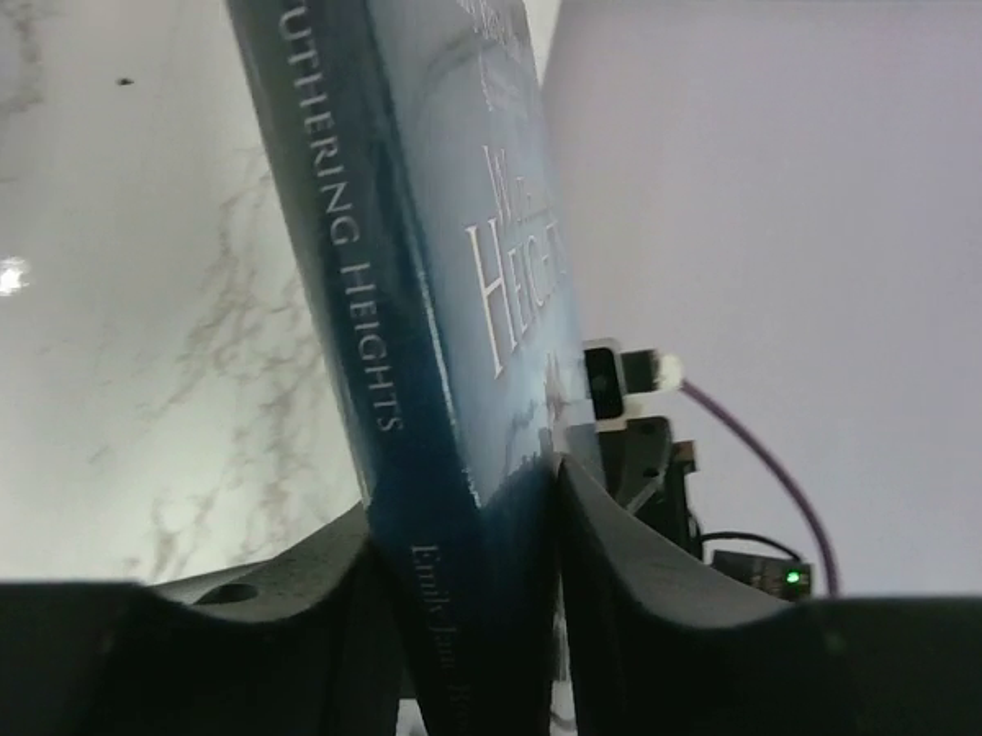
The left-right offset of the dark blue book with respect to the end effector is 0.9cm left.
